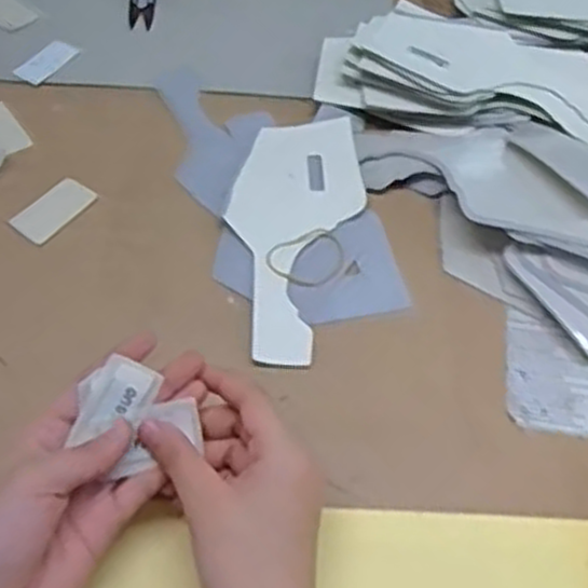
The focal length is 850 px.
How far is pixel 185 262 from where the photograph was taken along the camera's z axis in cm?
56.5

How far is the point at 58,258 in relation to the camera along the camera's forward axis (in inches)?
22.14

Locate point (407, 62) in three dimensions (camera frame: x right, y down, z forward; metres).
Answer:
(0.088, -0.180, 0.638)

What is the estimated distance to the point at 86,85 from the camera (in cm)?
65.8

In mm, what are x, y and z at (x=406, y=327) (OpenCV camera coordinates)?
(71, 20, 549)

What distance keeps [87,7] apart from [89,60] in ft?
0.206

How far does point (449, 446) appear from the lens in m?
0.510

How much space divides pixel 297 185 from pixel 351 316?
0.354 feet

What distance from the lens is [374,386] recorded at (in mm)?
527

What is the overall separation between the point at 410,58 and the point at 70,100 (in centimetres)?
26.9

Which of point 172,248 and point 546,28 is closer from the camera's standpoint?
point 172,248

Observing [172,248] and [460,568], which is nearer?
[460,568]

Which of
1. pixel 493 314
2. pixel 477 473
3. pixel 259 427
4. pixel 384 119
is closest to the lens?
pixel 259 427

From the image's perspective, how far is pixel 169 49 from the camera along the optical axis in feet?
2.229

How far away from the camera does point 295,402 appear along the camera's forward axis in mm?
517

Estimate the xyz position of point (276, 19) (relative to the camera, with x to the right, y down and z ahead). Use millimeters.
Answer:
(-15, -234, 699)

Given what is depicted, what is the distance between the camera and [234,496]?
16.85 inches

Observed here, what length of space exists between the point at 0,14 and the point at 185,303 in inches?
12.72

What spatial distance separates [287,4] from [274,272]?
0.941 ft

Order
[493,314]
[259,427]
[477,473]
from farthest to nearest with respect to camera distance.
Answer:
[493,314] → [477,473] → [259,427]

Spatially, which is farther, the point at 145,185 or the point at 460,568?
the point at 145,185

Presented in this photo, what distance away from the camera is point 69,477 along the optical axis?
0.420 meters

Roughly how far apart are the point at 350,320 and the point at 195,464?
155mm
